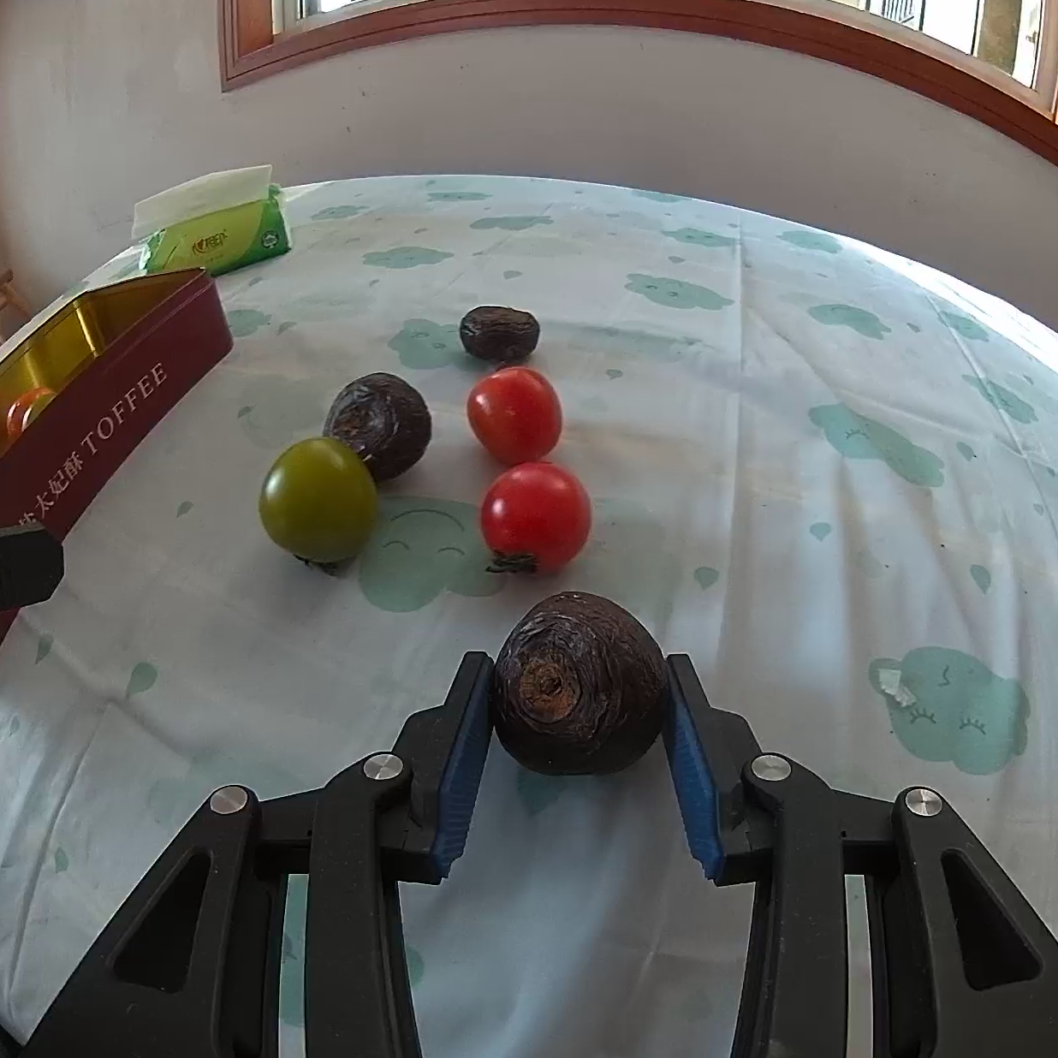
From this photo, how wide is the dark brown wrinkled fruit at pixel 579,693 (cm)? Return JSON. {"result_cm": 3.7}
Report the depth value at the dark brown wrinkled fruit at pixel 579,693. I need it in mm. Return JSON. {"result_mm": 100}
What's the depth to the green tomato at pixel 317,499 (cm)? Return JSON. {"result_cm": 13.1}
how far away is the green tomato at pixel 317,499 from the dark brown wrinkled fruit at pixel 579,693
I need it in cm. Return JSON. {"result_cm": 8.7}
